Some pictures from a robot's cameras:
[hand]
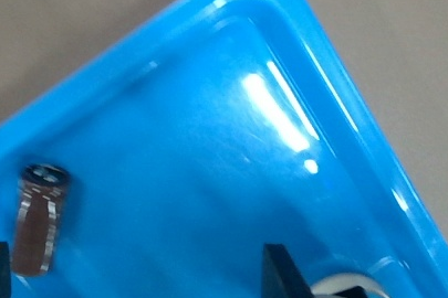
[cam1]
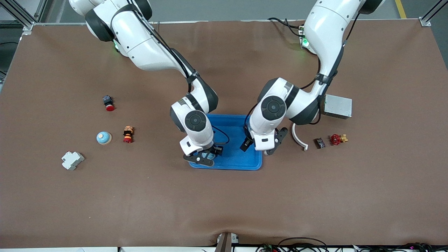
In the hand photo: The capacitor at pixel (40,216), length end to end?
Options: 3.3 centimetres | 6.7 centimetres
6.7 centimetres
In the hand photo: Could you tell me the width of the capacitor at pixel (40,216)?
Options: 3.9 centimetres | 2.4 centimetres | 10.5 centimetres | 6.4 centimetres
2.4 centimetres
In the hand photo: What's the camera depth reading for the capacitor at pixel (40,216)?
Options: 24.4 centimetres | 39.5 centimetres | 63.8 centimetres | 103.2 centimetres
24.4 centimetres
